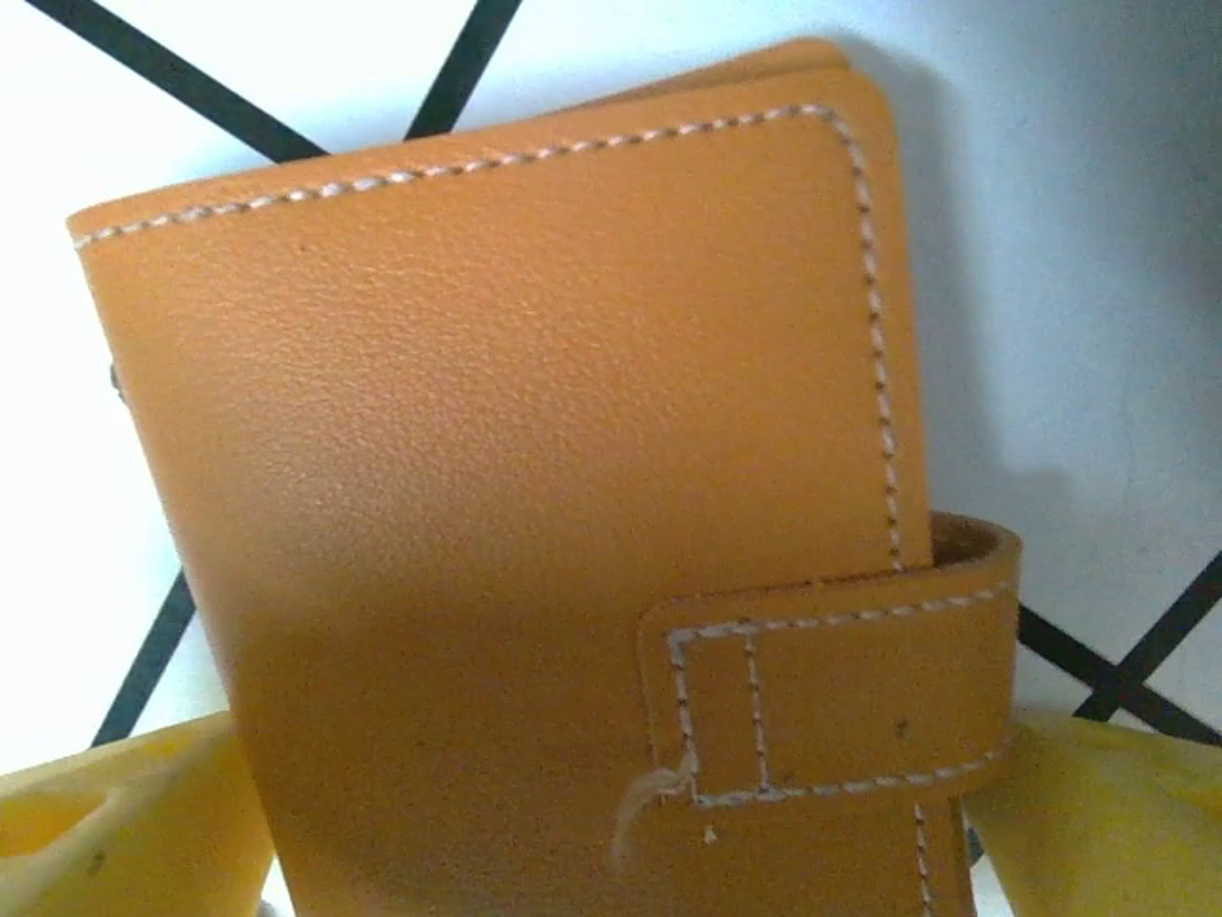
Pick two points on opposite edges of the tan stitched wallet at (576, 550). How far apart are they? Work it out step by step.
Physical size ~ 6.7 cm
Endpoints: (209, 636), (923, 469)
Size in pixels = sqrt((923 - 209)**2 + (636 - 469)**2) = 733 px
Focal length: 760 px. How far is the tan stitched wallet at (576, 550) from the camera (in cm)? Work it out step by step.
Distance from the camera = focal length * physical size / size in pixels = 760 * 6.7 / 733 = 6.9 cm
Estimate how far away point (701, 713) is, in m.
0.069
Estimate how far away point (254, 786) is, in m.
0.079
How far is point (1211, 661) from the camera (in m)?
0.086
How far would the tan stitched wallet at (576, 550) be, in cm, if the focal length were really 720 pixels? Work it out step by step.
Distance from the camera = focal length * physical size / size in pixels = 720 * 6.7 / 733 = 6.6 cm
